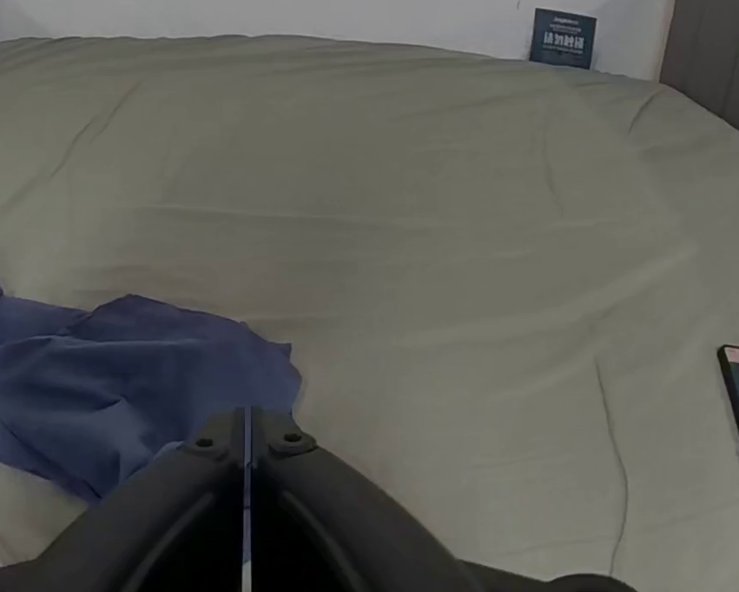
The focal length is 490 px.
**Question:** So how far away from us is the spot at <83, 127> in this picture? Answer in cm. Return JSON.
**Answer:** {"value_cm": 60.5}

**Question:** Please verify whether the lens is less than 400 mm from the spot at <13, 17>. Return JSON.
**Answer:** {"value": false}

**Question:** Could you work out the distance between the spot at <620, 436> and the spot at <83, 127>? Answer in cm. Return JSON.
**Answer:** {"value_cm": 75.0}

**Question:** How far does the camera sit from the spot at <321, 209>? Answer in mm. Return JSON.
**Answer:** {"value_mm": 511}

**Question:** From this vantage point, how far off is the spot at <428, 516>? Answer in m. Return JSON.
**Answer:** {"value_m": 0.296}

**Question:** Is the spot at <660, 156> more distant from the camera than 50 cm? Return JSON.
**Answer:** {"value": true}

